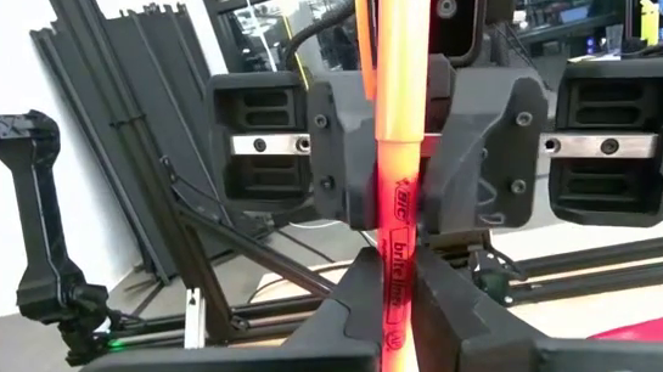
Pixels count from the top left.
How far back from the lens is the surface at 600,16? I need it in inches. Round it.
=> 115 in, roughly.
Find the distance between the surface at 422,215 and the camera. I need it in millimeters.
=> About 102 mm from the camera.
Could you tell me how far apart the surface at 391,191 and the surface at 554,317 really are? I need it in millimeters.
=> Roughly 474 mm.
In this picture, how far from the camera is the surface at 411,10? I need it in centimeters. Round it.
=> Its depth is about 9 cm.
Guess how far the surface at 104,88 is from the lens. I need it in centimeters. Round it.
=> The camera is 48 cm from the surface at 104,88.
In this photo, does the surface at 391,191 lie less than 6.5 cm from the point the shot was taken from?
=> Nope.
